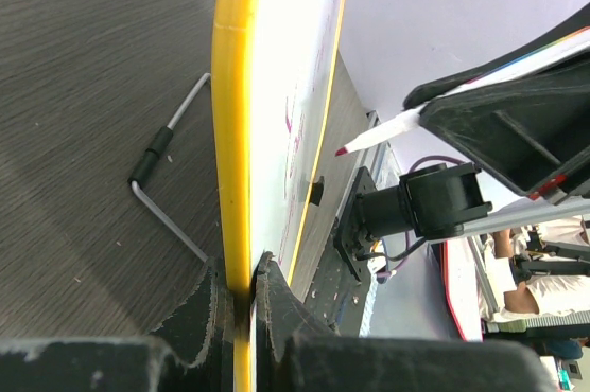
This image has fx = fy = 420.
How far is the marker at (570, 46) from the end effector fingertips? Use centimetres.
18.7 cm.
